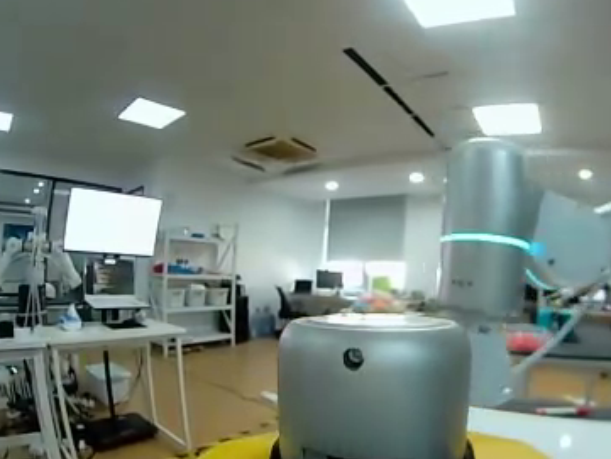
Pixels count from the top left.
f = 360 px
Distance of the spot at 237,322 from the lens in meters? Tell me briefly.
It's about 5.12 m away.
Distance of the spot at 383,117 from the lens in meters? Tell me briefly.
It's about 3.38 m away.
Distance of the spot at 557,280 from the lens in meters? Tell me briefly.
It's about 0.31 m away.
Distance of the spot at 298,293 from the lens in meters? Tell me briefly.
It's about 5.97 m away.
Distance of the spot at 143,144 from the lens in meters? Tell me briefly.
It's about 4.22 m away.
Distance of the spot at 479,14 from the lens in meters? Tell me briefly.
It's about 1.63 m away.
